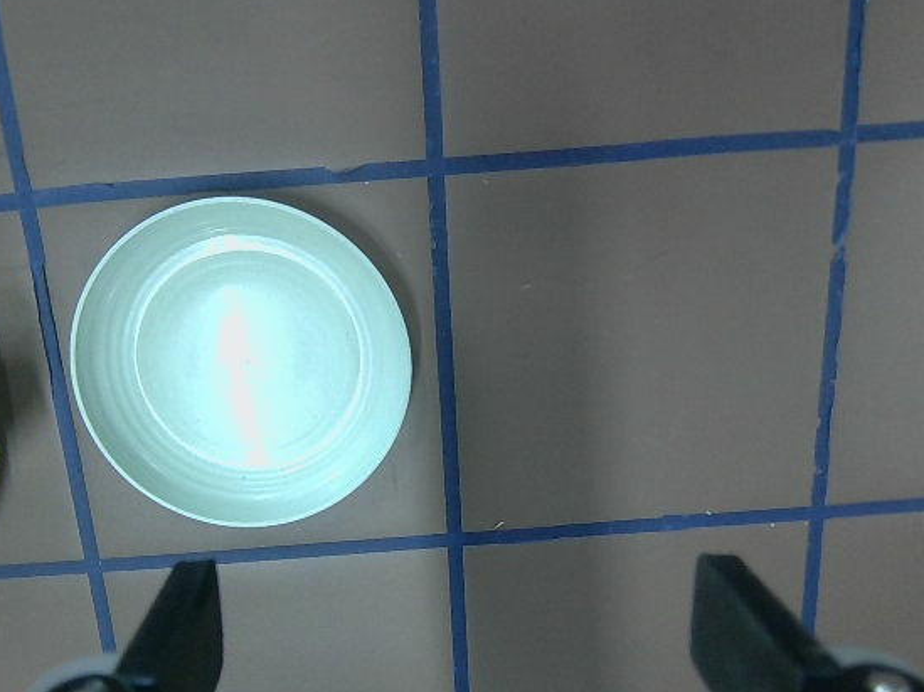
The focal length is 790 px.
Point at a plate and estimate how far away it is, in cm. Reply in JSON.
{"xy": [241, 351], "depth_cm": 47.4}
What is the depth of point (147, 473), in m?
0.478
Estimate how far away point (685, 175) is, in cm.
45.8
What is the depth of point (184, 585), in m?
0.131
